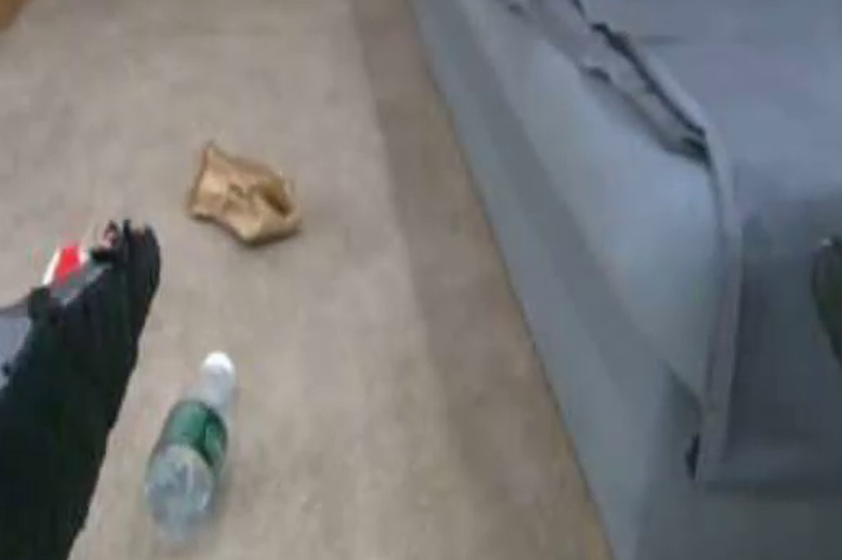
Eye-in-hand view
The crumpled paper bag located at x=241, y=196 — how long is it? Tell me briefly.
Best guess, 0.160 m.

Could you estimate how far the crumpled paper bag located at x=241, y=196 is from the camera? Tell me briefly.
1.056 m, roughly.

